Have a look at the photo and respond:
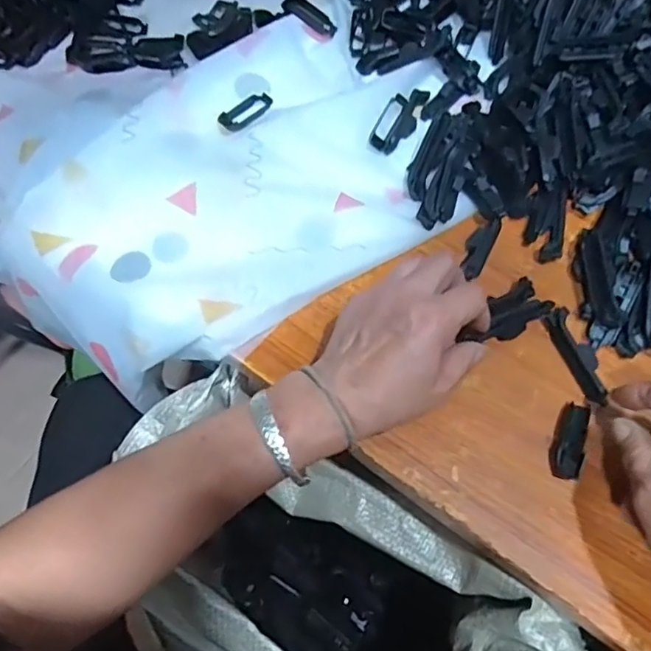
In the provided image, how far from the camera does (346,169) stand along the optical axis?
478 mm

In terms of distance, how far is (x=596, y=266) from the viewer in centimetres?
40.8

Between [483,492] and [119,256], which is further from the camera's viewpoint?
[119,256]

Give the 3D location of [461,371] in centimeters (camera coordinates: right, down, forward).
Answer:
(9.0, 3.0, 36.9)

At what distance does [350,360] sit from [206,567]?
35.6 cm

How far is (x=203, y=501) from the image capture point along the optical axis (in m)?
0.317

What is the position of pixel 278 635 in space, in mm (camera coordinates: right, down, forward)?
(-51, 335, 609)

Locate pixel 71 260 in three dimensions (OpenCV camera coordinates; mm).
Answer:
(-206, -53, 466)

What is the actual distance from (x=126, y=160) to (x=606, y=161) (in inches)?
14.86

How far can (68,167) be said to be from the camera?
482 mm

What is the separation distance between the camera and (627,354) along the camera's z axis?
0.397 m

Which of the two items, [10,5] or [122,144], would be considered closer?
[122,144]

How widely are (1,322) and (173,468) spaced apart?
714 mm

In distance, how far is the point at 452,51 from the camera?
51.2 centimetres

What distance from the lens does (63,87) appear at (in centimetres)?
55.1

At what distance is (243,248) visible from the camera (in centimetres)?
44.6

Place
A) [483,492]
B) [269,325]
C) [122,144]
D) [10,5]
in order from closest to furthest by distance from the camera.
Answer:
[483,492], [269,325], [122,144], [10,5]

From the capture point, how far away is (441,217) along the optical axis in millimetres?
449

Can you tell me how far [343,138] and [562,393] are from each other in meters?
0.273

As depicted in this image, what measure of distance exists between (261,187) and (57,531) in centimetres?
28.2

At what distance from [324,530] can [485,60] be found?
548 millimetres

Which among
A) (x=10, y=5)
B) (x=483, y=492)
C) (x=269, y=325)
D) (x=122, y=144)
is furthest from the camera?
(x=10, y=5)

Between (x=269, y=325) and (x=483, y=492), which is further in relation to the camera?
(x=269, y=325)
